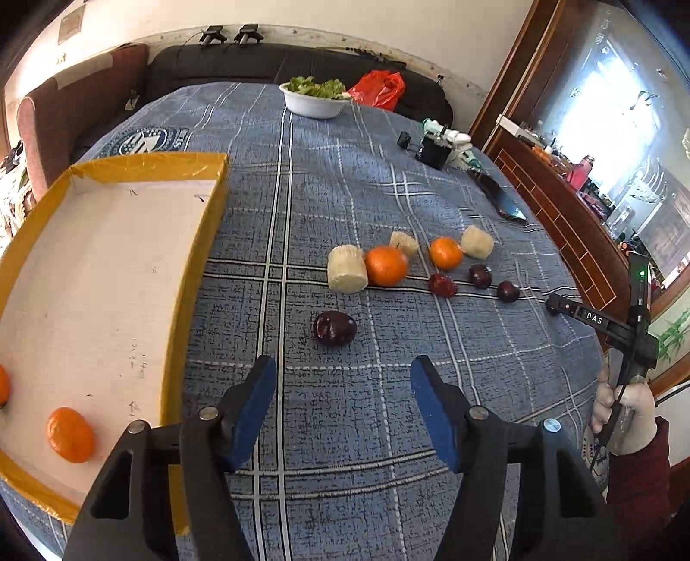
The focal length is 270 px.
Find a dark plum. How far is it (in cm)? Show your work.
Pixel: (334, 327)
Edge pixels: (312, 328), (356, 328)
Size in pixels = 356 − 312 = 44 px
Actual size ≈ 3.0 cm
Depth = focal length × actual size / size in pixels = 270 × 3.0 / 44 = 18.4 cm
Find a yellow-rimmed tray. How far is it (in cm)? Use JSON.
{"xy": [203, 225], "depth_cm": 16.6}
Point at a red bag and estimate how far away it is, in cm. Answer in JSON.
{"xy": [380, 89], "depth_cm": 84.5}
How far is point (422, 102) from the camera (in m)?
1.21
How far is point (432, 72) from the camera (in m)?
1.21
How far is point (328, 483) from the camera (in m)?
0.13
